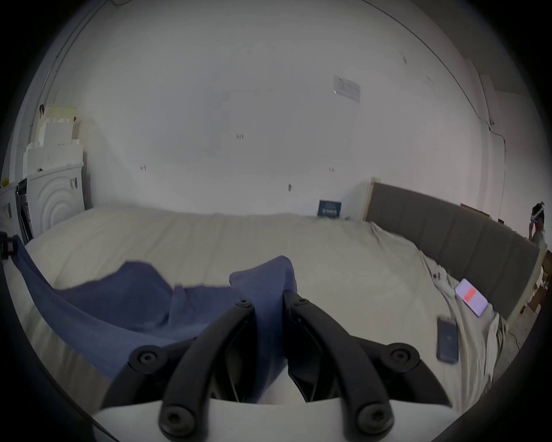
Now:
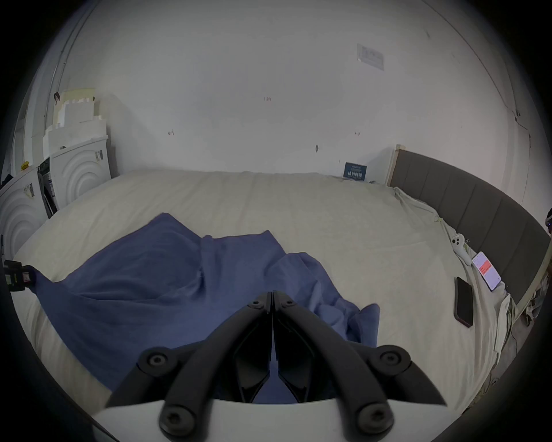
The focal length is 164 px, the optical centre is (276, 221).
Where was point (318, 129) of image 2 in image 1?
[292, 168]
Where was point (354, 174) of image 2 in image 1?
[328, 211]
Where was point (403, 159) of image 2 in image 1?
[378, 192]
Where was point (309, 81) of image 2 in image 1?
[283, 117]
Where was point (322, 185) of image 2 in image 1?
[295, 228]
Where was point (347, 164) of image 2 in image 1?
[321, 202]
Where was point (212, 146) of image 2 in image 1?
[184, 185]
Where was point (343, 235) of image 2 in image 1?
[313, 293]
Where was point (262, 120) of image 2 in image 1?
[235, 158]
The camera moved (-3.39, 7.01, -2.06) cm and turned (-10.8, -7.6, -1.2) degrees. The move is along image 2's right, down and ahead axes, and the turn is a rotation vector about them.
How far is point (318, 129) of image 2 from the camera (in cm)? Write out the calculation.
In image 1: (292, 168)
Lens distortion: too large to triangulate
Depth: about 89.3 cm
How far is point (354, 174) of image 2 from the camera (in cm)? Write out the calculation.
In image 1: (328, 211)
Lens distortion: too large to triangulate
Depth: about 103.4 cm
